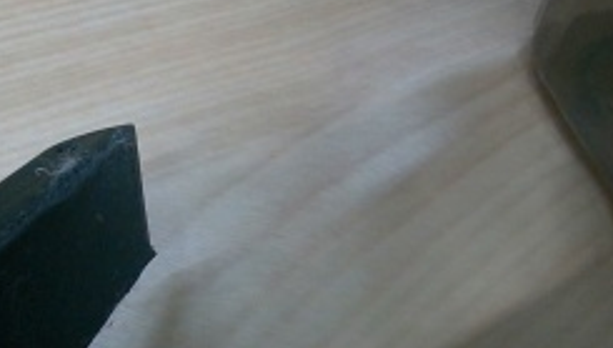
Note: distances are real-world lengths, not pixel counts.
The spot at (x=56, y=83) and the spot at (x=71, y=336) are 8 cm apart.
The spot at (x=41, y=299) and the spot at (x=436, y=196) are 8 cm apart.
The spot at (x=374, y=251) and the spot at (x=339, y=136) are 3 cm apart.
